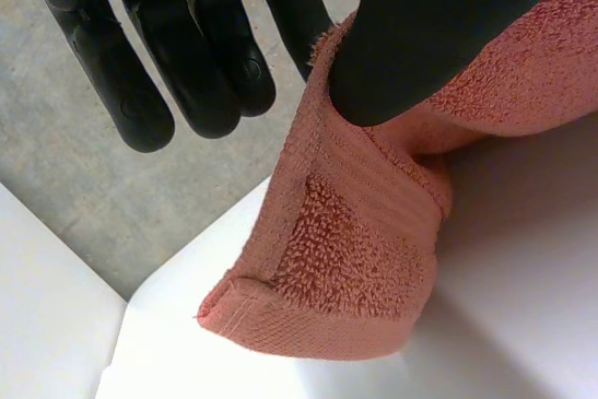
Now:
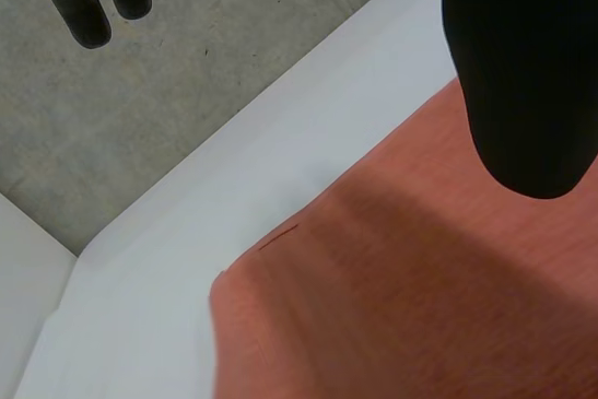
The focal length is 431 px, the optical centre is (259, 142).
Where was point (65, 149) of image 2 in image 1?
[119, 191]
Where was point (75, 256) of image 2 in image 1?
[126, 301]
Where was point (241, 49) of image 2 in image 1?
[297, 94]
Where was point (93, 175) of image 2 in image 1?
[145, 218]
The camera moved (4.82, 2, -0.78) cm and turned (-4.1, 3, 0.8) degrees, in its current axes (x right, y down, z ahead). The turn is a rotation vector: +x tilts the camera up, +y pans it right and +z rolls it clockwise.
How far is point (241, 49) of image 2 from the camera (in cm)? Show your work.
Match in image 1: (297, 94)
Lens distortion: small
With the camera's turn undone = (297, 94) rotated by (4.1, -3, -0.8) degrees = (274, 62)
Parallax in x = 274 − 241 = 33 px
Pixels from centre = 274 − 259 = 15 px
Depth = (focal length × move right − pixels from centre × move ahead) / parallax = (431 × 4.82 − 15 × (-0.78)) / 33 = (2077.42 − (-11.7)) / 33 = 2089.12 / 33 = 63.3 cm
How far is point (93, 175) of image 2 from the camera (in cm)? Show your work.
Match in image 1: (145, 218)
Lens distortion: small
With the camera's turn undone = (145, 218) rotated by (4.1, -3, -0.8) degrees = (123, 189)
Parallax in x = 123 − 93 = 30 px
Pixels from centre = 123 − 259 = -136 px
Depth = (focal length × move right − pixels from centre × move ahead) / parallax = (431 × 4.82 − (-136) × (-0.78)) / 30 = (2077.42 − 106.08) / 30 = 1971.34 / 30 = 65.7 cm
